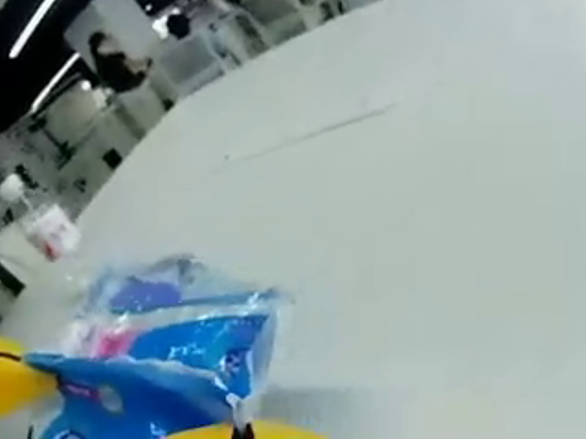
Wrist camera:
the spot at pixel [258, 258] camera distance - 30.6 cm
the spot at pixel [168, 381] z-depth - 13.0 cm
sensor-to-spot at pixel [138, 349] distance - 16.9 cm
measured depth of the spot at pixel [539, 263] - 17.2 cm
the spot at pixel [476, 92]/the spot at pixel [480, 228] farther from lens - the spot at pixel [476, 92]
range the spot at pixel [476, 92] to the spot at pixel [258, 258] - 24.7 cm
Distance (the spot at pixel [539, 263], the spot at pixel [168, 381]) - 18.4 cm
